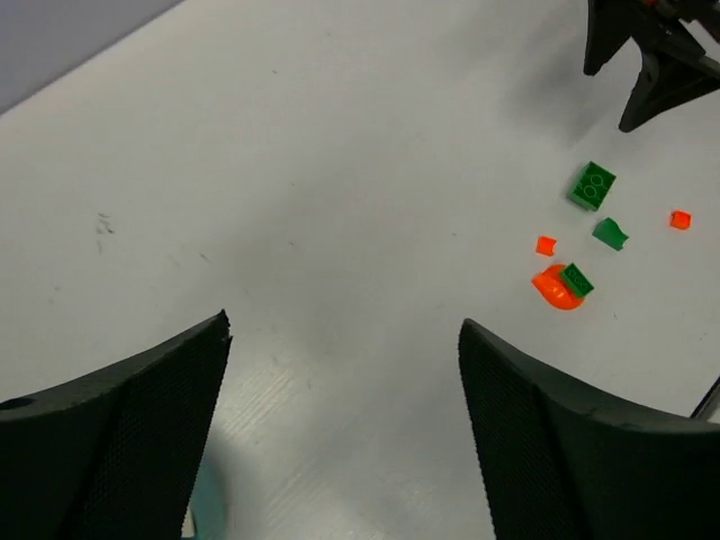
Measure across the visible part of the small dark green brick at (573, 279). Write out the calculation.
Physical span ≈ 3.2 cm
Opposite edges: (564, 268), (587, 294)
Apparent span = √((587 - 564)² + (294 - 268)²) = 35 px
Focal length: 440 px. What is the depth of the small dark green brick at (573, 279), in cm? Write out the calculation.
Depth = focal length × physical span / apparent span = 440 × 3.2 / 35 = 40.2 cm
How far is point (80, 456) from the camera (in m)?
0.072
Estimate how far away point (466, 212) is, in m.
0.457
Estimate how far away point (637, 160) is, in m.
0.488
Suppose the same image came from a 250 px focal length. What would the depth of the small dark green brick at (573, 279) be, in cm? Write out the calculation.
Depth = focal length × physical span / apparent span = 250 × 3.2 / 35 = 22.9 cm
